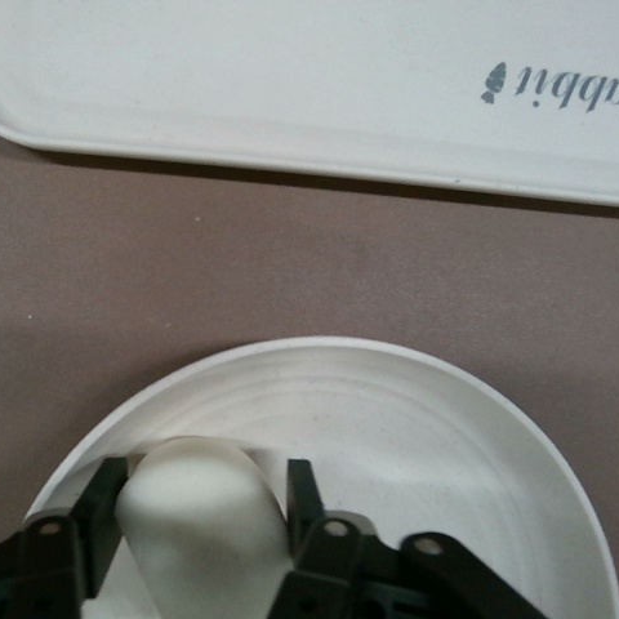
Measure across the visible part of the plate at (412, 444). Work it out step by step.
Actual size ≈ 14.9 cm
Edge pixels: (114, 410), (591, 505)
Size in the image = √((591 − 114)² + (505 − 410)²) = 486 px
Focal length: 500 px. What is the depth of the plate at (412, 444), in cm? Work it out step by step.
Distance = focal length × actual size ÷ size in the image = 500 × 14.9 ÷ 486 = 15.3 cm
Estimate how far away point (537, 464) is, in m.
0.16
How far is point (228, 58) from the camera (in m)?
0.17
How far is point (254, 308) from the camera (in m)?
0.17
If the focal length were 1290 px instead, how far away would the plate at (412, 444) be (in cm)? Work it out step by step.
Distance = focal length × actual size ÷ size in the image = 1290 × 14.9 ÷ 486 = 39.5 cm
